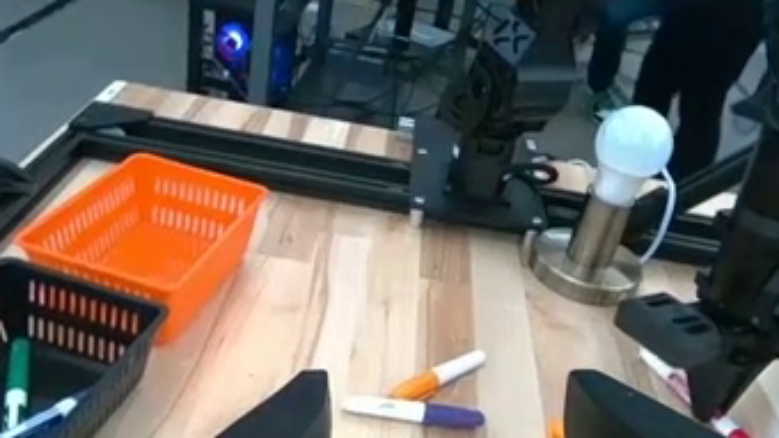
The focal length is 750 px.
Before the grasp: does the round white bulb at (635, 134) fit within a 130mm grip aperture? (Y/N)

Y

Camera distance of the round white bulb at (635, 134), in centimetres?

55.9

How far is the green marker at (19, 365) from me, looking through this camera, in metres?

0.434

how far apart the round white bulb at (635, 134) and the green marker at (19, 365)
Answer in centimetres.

45.2

